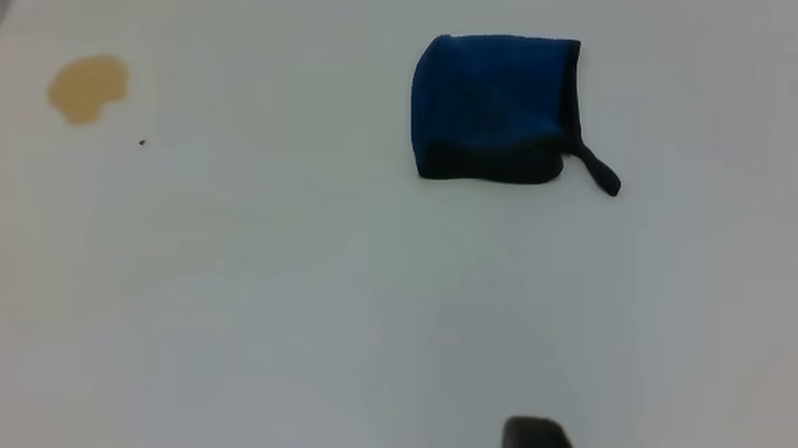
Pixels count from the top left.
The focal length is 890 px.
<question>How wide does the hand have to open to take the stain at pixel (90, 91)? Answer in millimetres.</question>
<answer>around 61 mm</answer>
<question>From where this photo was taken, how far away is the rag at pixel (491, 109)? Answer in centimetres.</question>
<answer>around 60.8 cm</answer>
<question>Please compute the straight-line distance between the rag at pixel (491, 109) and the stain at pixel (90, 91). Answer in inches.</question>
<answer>around 10.9 in</answer>
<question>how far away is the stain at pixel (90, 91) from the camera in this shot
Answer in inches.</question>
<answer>around 24.5 in</answer>
